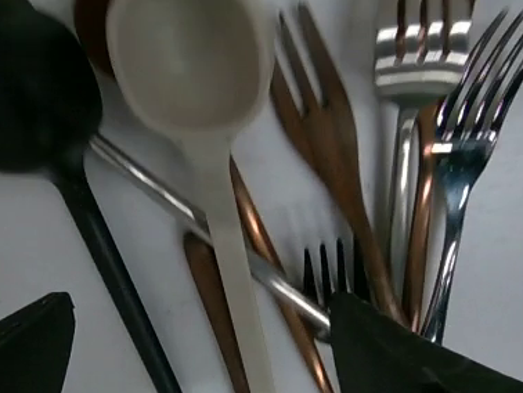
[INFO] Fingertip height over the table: 58 mm
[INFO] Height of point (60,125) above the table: 31 mm
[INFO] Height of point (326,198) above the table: 0 mm
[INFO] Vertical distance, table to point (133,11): 24 mm
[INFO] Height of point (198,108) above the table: 22 mm
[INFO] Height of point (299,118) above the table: 0 mm
